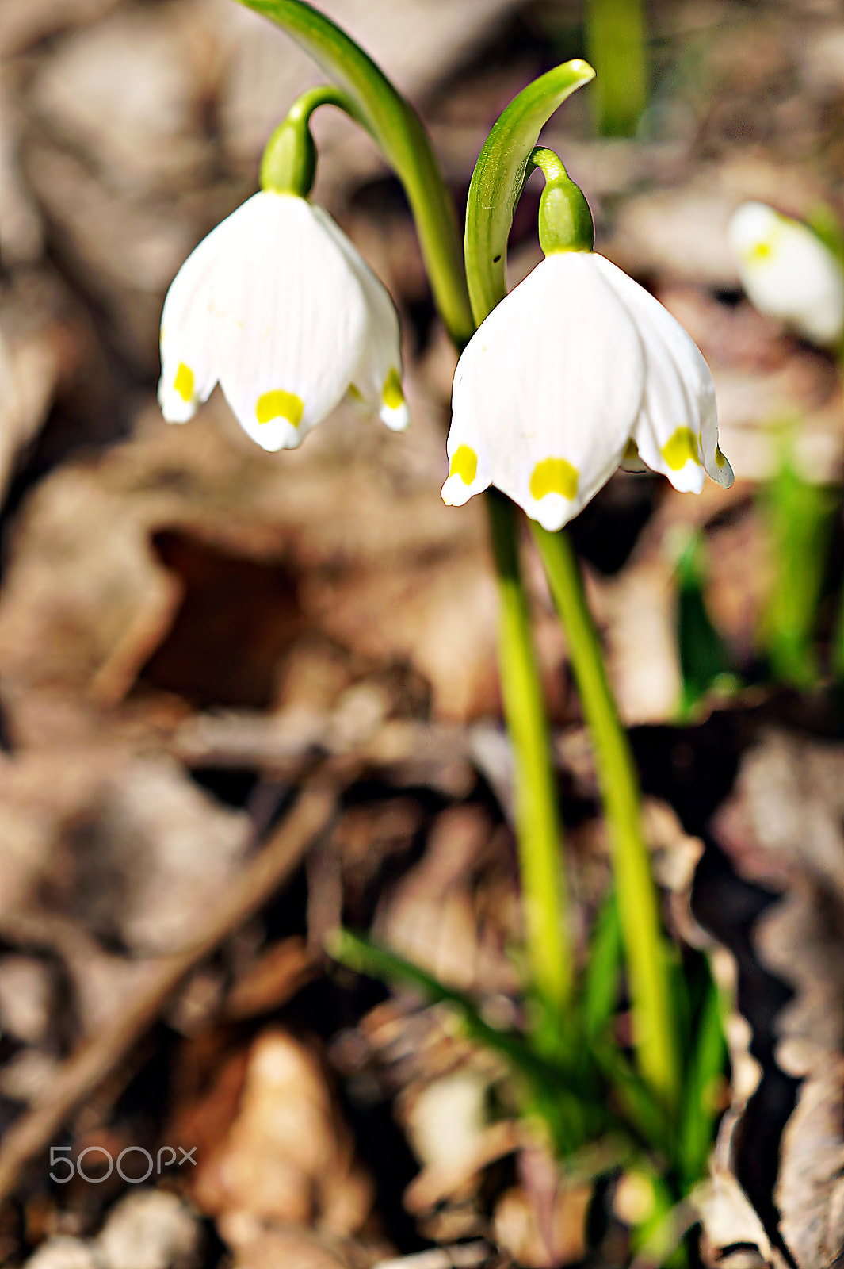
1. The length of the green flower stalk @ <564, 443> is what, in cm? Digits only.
8.8
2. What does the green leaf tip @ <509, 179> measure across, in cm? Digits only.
0.4
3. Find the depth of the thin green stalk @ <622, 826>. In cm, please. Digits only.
15.0
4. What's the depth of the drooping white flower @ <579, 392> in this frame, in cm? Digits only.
11.5
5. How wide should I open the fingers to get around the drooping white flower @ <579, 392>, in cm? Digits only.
2.2
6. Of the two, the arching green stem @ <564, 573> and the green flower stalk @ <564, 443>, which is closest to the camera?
green flower stalk
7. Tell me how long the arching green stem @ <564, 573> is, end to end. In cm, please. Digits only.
10.6
